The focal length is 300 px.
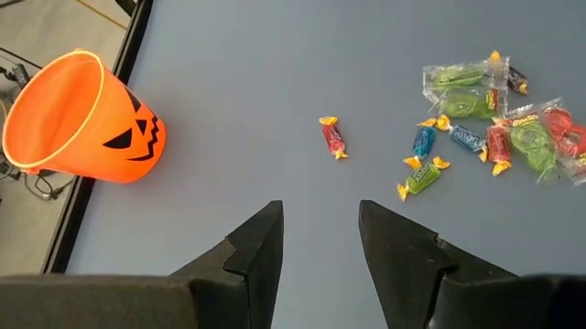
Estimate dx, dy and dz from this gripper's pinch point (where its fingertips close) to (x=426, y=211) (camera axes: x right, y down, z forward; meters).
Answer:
(0.110, 0.022, 0.161)

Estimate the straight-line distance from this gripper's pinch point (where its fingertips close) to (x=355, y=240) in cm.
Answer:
18.6

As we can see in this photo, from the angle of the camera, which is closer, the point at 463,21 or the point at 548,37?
the point at 548,37

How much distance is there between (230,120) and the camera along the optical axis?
0.39 metres

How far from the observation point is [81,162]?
0.32m

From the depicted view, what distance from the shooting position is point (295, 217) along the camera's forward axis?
31.0 cm

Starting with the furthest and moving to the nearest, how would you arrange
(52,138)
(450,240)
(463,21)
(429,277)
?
(52,138) → (463,21) → (450,240) → (429,277)

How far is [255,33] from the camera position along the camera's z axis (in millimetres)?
428

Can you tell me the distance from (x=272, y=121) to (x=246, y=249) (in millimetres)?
306

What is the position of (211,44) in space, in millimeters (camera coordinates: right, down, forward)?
(-127, -189, 452)

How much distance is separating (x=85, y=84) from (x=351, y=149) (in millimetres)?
348

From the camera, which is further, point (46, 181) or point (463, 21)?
point (46, 181)

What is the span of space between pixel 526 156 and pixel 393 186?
114 millimetres

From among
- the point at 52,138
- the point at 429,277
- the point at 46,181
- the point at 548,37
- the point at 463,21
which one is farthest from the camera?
the point at 46,181

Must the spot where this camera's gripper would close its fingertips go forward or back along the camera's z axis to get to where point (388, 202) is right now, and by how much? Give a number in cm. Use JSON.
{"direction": "forward", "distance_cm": 17.5}

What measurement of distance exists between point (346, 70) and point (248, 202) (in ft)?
0.63

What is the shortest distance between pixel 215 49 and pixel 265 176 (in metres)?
0.23

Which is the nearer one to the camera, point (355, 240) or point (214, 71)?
point (355, 240)

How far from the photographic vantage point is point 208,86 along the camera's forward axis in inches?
16.63

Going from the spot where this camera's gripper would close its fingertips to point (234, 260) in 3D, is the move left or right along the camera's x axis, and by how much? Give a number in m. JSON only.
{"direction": "left", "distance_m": 0.023}

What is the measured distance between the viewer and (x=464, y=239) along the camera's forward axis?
0.828ft

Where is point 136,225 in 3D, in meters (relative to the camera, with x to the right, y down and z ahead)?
(-0.202, 0.074, 0.376)

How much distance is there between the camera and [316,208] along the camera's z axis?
1.005 feet

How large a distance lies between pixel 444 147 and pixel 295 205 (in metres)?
0.16

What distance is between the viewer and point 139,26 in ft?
1.71

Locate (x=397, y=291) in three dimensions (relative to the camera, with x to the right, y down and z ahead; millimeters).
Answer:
(27, 32, 76)

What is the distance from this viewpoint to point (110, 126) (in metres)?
0.32
